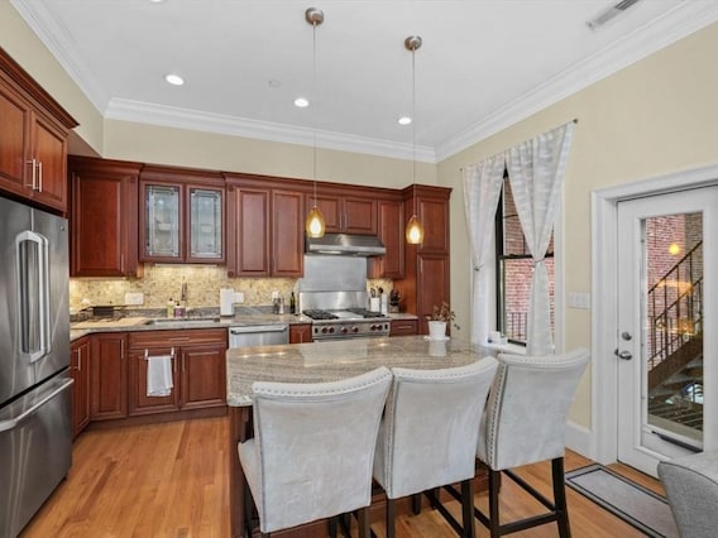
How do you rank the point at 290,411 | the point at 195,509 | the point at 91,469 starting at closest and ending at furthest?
1. the point at 290,411
2. the point at 195,509
3. the point at 91,469

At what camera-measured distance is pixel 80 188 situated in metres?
3.39

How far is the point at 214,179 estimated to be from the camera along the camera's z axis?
3899mm

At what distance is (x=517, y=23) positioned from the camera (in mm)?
2571

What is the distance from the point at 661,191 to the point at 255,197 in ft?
11.7

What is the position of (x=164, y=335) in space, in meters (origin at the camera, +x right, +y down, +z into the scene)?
(-1.89, 0.65, 3.43)

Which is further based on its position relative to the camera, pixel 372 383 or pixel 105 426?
pixel 105 426

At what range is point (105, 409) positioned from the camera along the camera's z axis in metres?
3.22

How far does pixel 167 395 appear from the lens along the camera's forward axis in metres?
3.44

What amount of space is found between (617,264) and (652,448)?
1363 mm

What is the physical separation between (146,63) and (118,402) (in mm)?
3025

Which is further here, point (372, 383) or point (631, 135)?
point (631, 135)

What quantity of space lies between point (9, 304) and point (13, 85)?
1125mm

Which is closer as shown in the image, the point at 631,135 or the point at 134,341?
the point at 631,135

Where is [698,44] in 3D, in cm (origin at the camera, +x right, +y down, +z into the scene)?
(212, -141, 237)

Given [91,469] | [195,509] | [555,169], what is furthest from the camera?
[555,169]

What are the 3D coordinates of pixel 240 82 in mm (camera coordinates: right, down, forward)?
(-1098, -1723, 3289)

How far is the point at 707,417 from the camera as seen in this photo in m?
2.40

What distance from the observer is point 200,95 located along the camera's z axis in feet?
11.5

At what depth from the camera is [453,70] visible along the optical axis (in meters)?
3.14

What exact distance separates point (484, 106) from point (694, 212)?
207 cm

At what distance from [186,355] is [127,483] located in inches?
48.2

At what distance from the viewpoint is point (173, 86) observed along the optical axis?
3344 millimetres
